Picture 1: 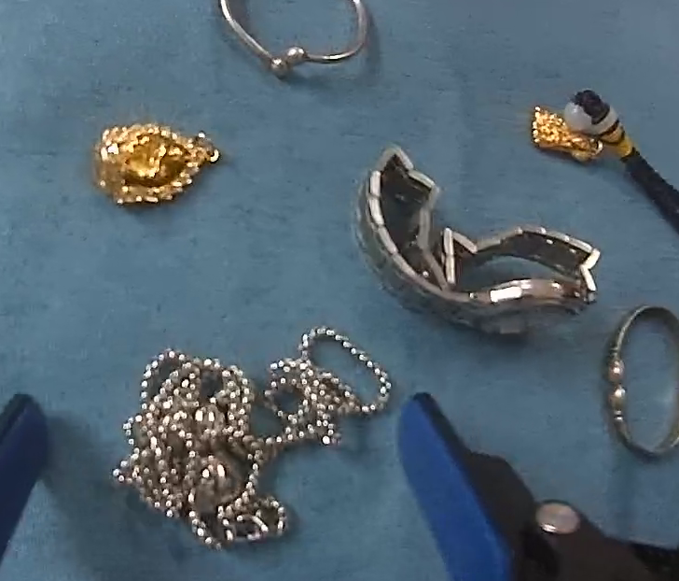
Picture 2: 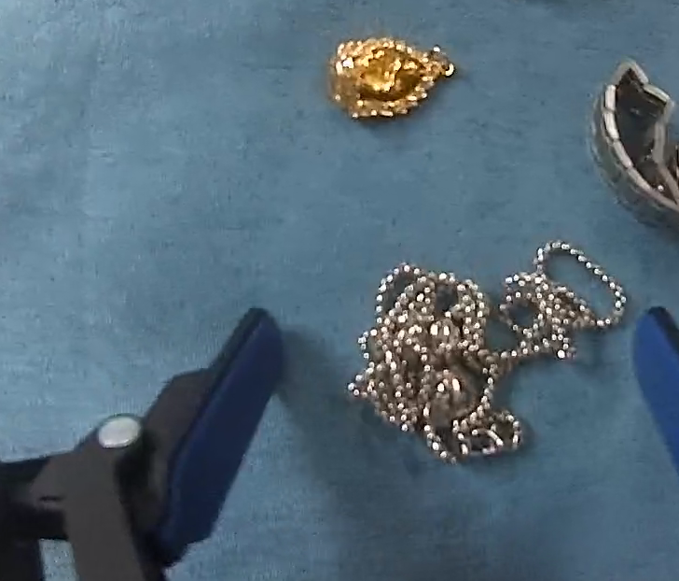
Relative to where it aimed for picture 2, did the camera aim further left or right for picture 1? right
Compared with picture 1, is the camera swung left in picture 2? yes
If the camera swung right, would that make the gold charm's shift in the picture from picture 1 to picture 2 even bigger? no
